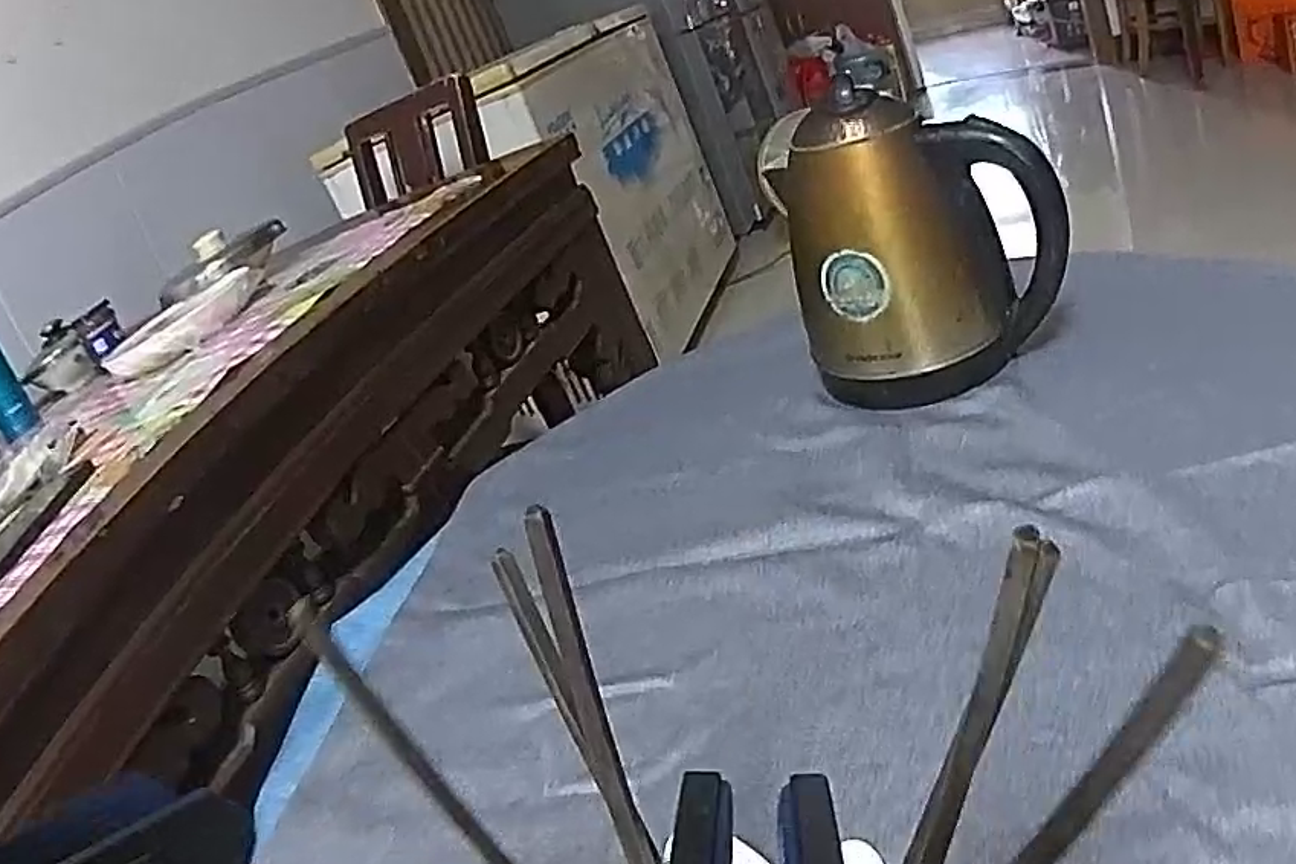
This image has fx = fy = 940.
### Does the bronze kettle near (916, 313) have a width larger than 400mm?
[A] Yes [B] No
B

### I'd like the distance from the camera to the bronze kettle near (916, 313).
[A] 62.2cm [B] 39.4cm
A

